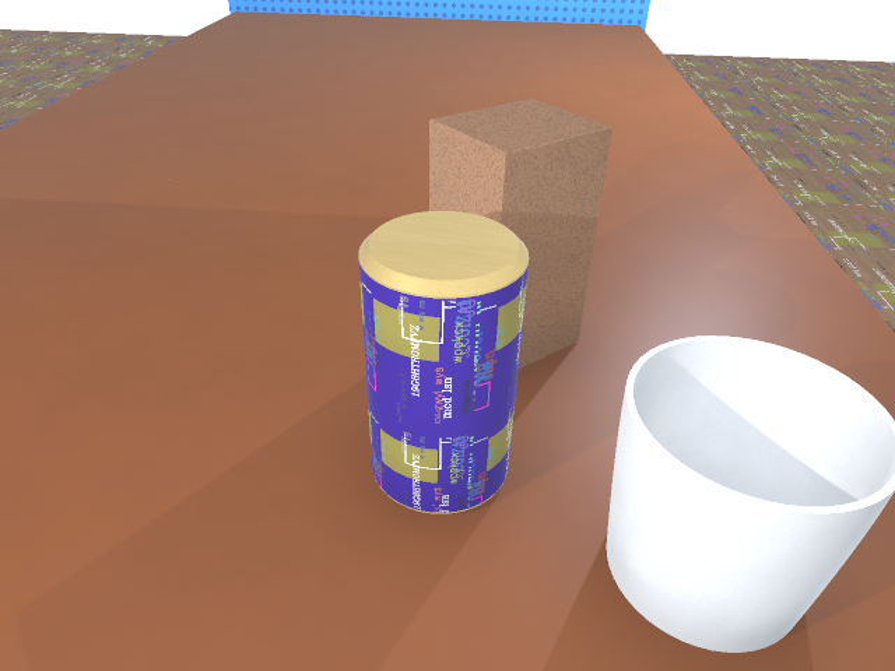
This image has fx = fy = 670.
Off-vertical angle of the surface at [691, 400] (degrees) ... 4
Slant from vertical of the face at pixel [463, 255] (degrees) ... 90
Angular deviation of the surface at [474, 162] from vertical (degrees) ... 0
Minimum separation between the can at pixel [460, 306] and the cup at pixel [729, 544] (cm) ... 4
